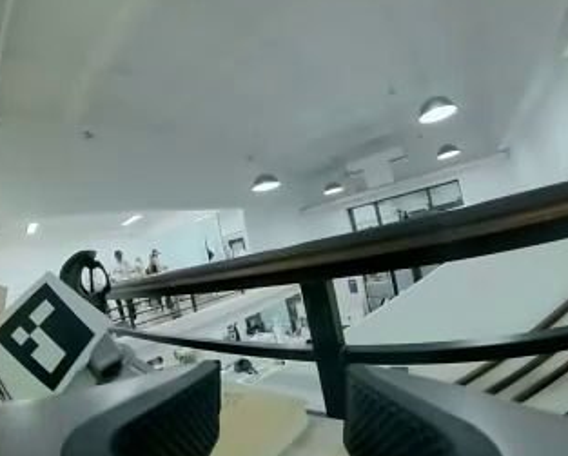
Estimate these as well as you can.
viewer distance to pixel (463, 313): 5.2 feet
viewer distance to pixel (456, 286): 5.3 feet
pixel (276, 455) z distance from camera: 1.0 feet
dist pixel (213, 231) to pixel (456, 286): 17.2 feet
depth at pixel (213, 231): 19.9 feet
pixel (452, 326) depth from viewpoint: 5.3 feet
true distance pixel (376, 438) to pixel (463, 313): 6.5 feet
